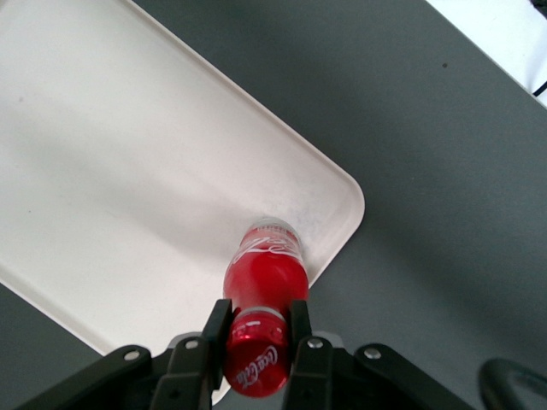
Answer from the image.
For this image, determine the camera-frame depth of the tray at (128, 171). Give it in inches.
11.9 inches from the camera.
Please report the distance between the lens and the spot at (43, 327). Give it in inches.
Around 12.0 inches.
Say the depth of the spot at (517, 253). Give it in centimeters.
32.9 centimeters or so.
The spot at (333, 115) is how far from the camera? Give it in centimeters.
Depth: 31.2 centimeters.
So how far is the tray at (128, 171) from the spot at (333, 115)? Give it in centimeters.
Roughly 19.8 centimeters.
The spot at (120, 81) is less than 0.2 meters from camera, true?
No
